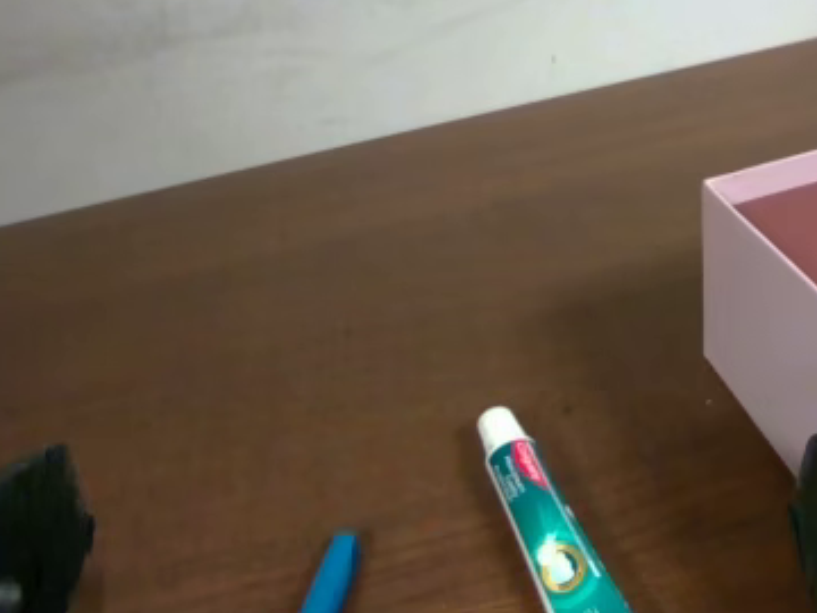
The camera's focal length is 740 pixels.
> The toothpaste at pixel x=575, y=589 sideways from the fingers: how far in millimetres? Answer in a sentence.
The left/right displacement of the toothpaste relative to the tool tip is 42 mm to the right.
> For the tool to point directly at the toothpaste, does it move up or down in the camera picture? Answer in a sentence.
Going by the hand-eye camera, the hand must shift toward the toothpaste down.
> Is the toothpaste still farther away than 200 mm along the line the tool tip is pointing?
no
